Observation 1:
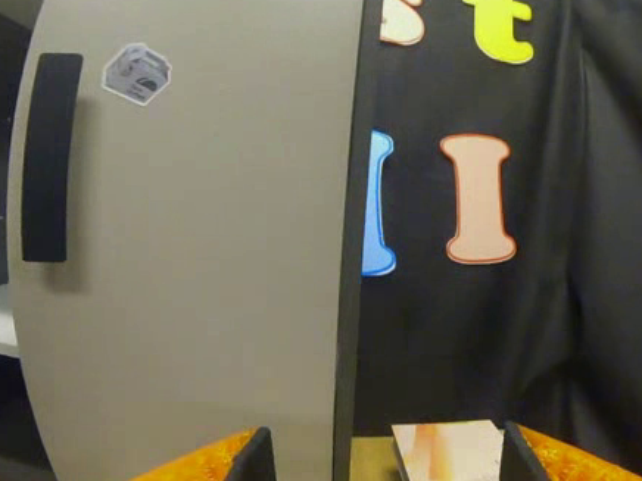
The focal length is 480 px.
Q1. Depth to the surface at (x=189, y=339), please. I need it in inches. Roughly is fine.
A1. The surface at (x=189, y=339) sits about 15 in away.

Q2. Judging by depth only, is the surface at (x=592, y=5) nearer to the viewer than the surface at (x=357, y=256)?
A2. nope

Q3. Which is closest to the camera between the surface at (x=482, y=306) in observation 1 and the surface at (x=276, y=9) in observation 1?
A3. Pretty sure it's the surface at (x=276, y=9) in observation 1.

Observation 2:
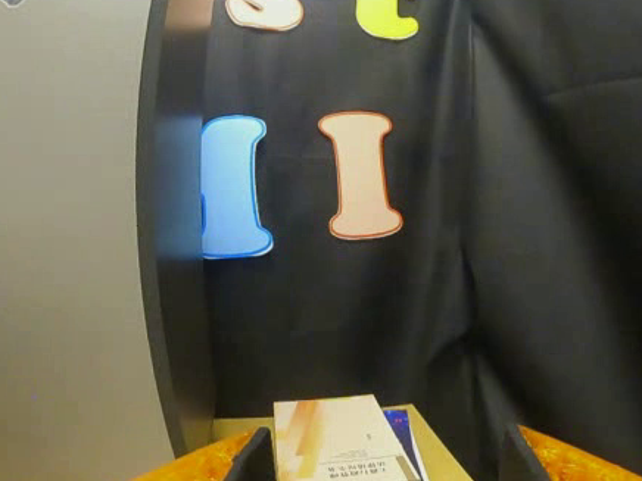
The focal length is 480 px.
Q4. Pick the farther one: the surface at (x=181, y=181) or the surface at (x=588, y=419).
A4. My answer is the surface at (x=588, y=419).

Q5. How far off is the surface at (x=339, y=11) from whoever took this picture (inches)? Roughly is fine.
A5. Maybe 40 in.

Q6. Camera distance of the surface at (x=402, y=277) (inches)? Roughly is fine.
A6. That's 41 in.

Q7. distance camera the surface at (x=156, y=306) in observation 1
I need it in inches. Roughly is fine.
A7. The depth is 15 in.

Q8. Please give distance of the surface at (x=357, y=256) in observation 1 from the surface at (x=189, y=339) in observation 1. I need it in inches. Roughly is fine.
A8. I'd say 6 in.

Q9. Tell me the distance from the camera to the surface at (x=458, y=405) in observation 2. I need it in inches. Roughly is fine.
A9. I'd estimate 40 in.

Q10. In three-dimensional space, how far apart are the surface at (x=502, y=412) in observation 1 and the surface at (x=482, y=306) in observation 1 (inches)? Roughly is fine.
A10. Somewhere around 12 in.

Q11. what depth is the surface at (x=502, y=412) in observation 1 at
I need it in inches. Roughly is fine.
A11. Somewhere near 39 in.

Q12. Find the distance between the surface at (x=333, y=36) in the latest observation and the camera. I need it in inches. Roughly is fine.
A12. The camera is 40 in from the surface at (x=333, y=36) in the latest observation.

